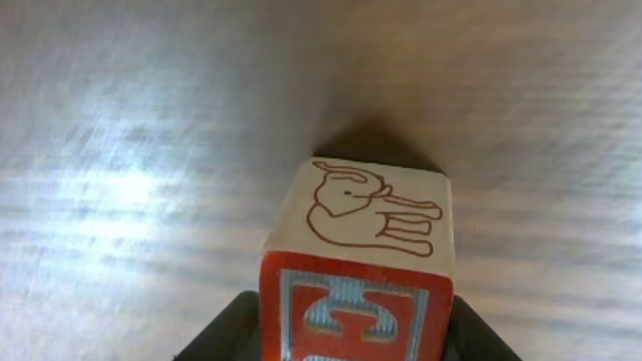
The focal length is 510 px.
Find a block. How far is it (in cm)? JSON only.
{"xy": [357, 264], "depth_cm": 7.7}
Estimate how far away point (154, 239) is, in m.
0.130
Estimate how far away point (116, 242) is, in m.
0.134
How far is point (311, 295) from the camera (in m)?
0.080
